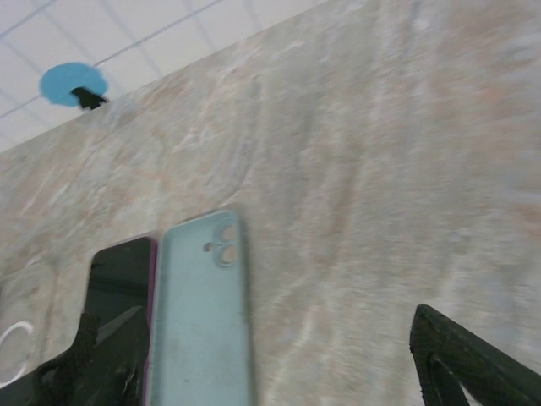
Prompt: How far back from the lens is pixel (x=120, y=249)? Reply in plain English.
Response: Pixel (x=120, y=249) sits 28.4 centimetres from the camera.

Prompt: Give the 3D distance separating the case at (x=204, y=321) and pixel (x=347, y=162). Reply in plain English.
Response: The actual distance between the case at (x=204, y=321) and pixel (x=347, y=162) is close to 15.7 centimetres.

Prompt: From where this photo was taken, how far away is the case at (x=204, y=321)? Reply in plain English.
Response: The case at (x=204, y=321) is at a depth of 23.6 centimetres.

